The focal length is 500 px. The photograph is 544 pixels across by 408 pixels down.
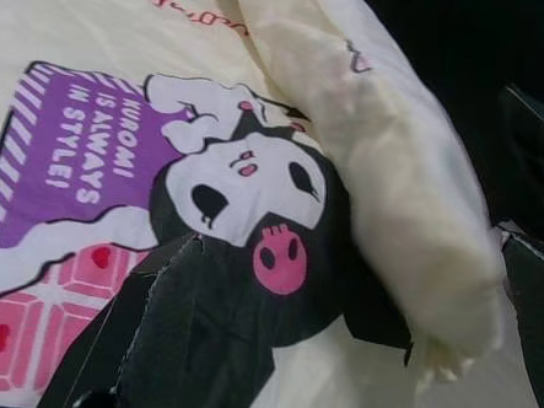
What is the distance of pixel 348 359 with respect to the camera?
0.279 metres

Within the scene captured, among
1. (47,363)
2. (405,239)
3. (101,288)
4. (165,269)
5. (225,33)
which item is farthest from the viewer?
(225,33)

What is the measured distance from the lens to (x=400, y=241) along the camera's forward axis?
11.04 inches

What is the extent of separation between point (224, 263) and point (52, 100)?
0.117m

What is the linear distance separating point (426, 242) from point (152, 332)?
0.696ft

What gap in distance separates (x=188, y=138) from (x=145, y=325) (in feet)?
0.648

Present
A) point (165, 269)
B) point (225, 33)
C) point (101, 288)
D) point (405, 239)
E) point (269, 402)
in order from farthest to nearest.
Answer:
point (225, 33) → point (405, 239) → point (269, 402) → point (101, 288) → point (165, 269)

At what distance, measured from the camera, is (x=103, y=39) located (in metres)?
0.315

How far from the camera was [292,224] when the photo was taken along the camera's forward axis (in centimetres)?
27.2

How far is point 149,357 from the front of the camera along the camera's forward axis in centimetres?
8.0

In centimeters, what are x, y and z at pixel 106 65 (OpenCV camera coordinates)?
(-9.6, -8.1, 29.2)

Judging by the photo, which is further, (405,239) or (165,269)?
(405,239)

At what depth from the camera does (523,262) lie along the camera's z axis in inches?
3.89

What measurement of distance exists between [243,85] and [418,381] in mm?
235

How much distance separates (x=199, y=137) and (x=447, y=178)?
0.464 feet

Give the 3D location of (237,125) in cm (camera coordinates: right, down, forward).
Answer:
(-2.0, -4.7, 29.8)

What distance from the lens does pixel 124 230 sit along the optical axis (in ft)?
0.708

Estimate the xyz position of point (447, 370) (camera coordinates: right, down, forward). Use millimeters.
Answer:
(117, 110, 335)

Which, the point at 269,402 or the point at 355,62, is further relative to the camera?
the point at 355,62

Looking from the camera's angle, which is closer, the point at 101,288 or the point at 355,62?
the point at 101,288

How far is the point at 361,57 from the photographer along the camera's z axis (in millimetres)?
326

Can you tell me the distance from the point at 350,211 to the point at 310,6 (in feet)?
0.536

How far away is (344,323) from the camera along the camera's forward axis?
28.3 centimetres
